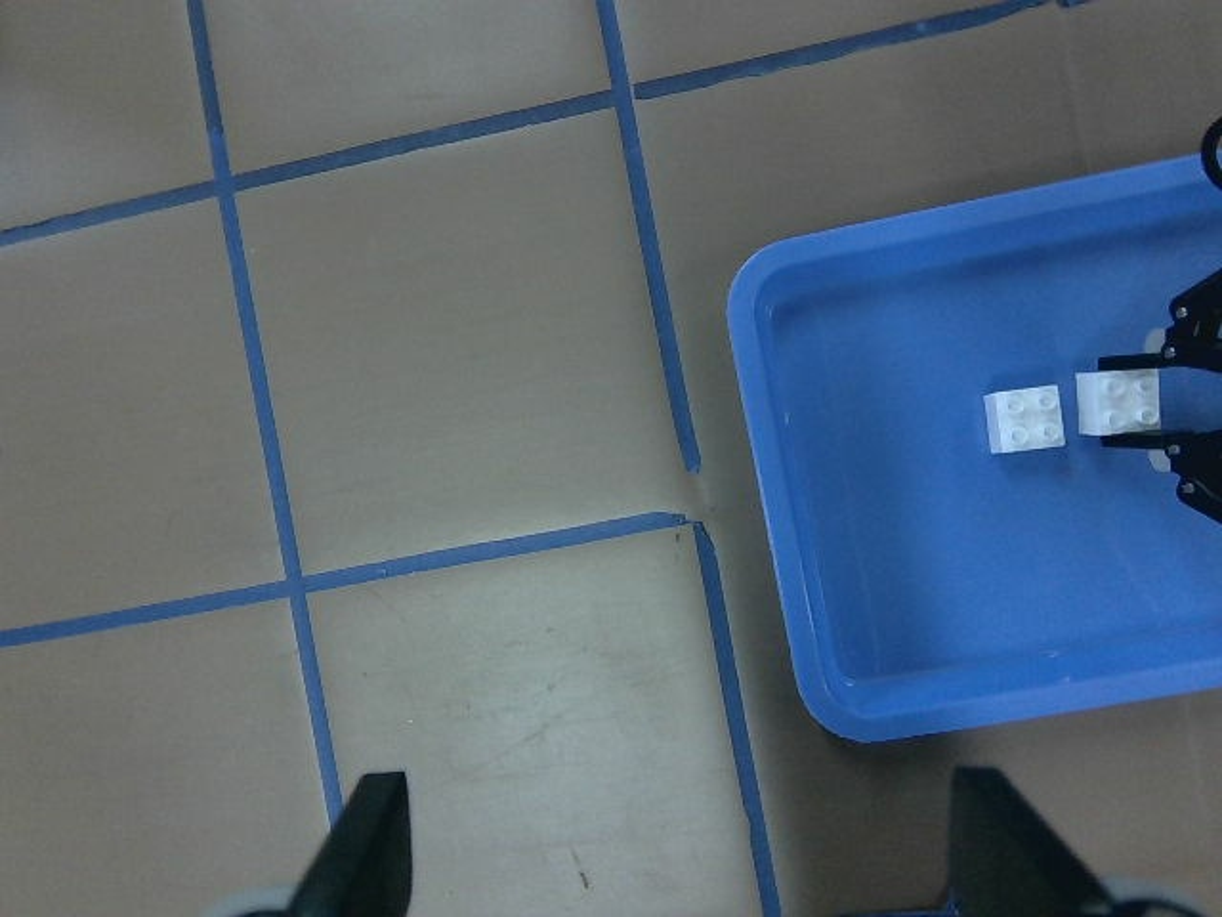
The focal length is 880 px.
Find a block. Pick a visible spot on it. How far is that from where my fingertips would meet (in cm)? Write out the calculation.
Where the fingertips would meet: pixel (684, 779), depth ≈ 16.0 cm
Block: pixel (1024, 415), depth ≈ 46.2 cm
Ahead = object depth - fingertip depth = 46.2 - 16.0 = 30.2 cm
Right of the fingertips ≈ 20.0 cm
Down from the fingertips ≈ -8.0 cm
Total distance = √(ahead² + right² + down²) = √(30.2² + 20.0² + (-8.0)²) = 37.1 cm
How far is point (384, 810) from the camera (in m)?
0.130
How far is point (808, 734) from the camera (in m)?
0.495
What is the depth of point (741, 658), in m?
0.498
